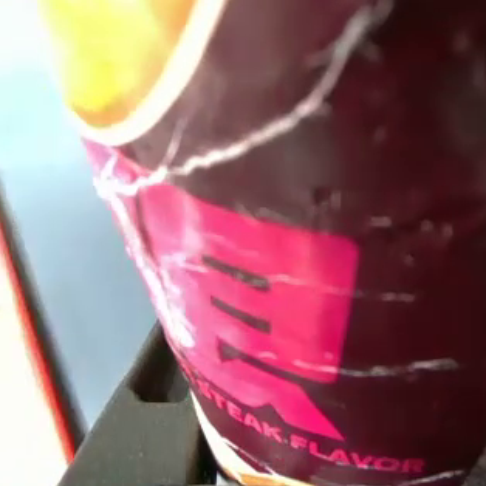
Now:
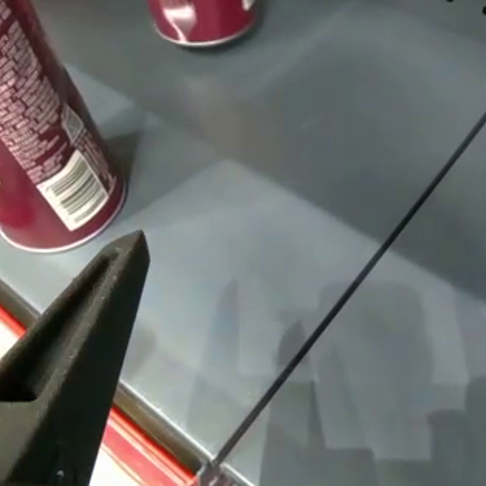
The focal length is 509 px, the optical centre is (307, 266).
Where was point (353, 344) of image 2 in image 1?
out of view
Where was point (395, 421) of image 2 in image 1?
out of view
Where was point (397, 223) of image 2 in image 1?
out of view
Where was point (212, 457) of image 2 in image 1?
out of view
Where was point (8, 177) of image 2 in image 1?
out of view
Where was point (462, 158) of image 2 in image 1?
out of view
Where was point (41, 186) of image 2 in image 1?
out of view
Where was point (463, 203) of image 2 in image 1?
out of view
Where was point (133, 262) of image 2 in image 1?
on the gripper
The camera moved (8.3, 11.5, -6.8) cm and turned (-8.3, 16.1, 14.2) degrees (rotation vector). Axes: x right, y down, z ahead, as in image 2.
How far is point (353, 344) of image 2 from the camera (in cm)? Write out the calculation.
Same point in image 1: out of view, so can't triangulate
Depth by eye: about 23.0 cm
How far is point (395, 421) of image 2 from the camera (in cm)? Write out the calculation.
Same point in image 1: out of view, so can't triangulate
Depth by eye: about 21.1 cm
